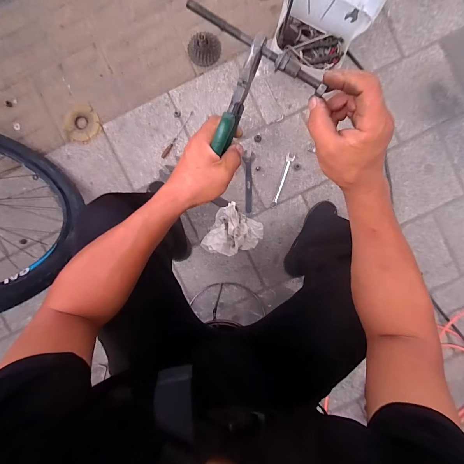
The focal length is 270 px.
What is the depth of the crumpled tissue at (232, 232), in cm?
90.4
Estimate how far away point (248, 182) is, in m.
0.918
